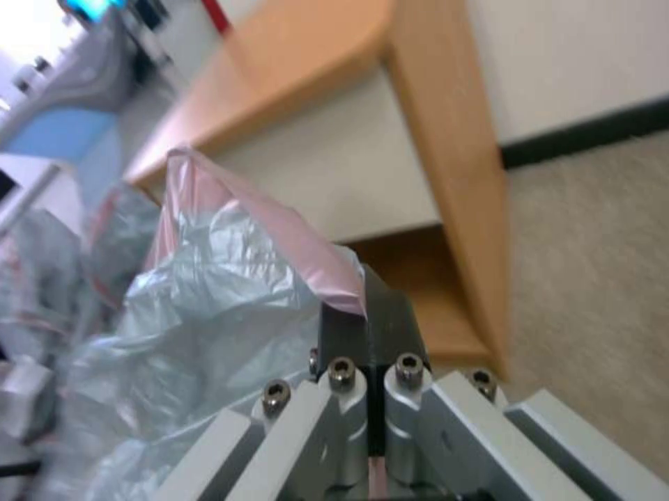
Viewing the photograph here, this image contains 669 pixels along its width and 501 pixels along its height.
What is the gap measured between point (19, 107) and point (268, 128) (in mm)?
4866

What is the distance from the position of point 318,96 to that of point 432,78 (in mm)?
115

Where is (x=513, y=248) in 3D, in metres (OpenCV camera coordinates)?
(0.326, -0.004, 0.620)

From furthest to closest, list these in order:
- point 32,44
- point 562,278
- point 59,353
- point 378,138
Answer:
point 32,44 > point 59,353 > point 562,278 > point 378,138

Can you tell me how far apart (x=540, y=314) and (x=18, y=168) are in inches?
212.03

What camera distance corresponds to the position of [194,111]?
0.45m

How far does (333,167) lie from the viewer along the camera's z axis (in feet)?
1.16

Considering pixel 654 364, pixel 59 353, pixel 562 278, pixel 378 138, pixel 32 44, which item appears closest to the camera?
pixel 378 138

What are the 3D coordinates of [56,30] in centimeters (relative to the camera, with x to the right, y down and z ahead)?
(-331.1, -195.9, 399.9)

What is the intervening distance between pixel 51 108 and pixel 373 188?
4992 mm

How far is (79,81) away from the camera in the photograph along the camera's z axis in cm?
397.9

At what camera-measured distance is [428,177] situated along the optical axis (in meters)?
0.32

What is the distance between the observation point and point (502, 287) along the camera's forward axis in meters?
0.54

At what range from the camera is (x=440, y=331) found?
534 mm

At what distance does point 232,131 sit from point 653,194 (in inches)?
25.29

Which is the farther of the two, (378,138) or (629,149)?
(629,149)

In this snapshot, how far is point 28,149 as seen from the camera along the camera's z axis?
3.93 metres

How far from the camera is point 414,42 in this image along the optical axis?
0.29 meters

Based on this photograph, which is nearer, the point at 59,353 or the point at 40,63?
the point at 59,353

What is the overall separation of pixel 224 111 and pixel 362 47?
18.9 cm

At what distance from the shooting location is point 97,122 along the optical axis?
4323 mm

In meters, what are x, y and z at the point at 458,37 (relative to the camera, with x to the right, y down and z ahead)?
(0.162, -0.211, 0.444)
